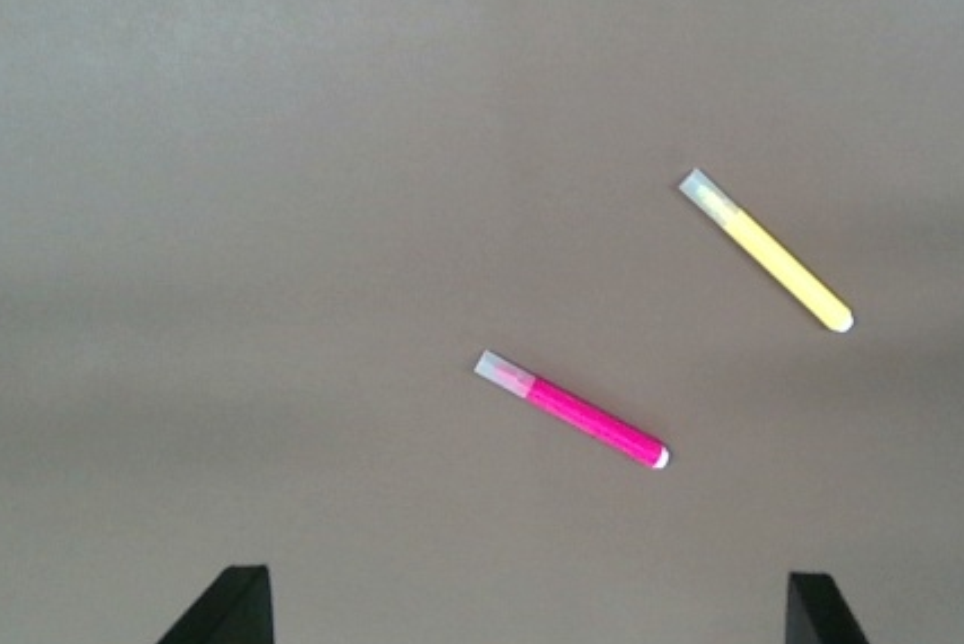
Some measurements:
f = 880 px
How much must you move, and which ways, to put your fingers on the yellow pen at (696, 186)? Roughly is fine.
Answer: 7 centimetres to the right, 7 centimetres up, 36 centimetres forward
